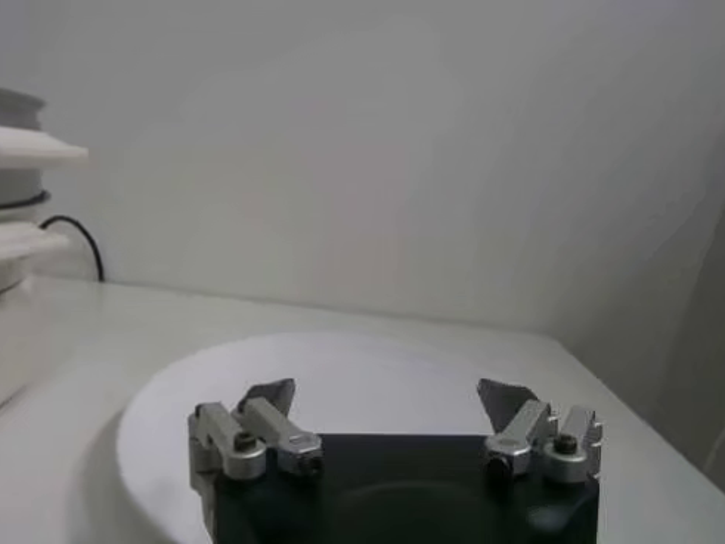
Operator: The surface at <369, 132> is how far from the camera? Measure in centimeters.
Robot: The surface at <369, 132> is at a depth of 61.7 cm.
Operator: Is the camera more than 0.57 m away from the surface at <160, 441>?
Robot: No
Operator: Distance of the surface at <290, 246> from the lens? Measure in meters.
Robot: Measured from the camera, the surface at <290, 246> is 0.650 m away.
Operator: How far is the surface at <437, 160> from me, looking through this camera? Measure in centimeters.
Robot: The camera is separated from the surface at <437, 160> by 62.6 cm.
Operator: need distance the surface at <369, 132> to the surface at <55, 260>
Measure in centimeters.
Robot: The segment joining the surface at <369, 132> and the surface at <55, 260> has a length of 45.7 cm.
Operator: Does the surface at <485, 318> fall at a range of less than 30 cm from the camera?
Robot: No
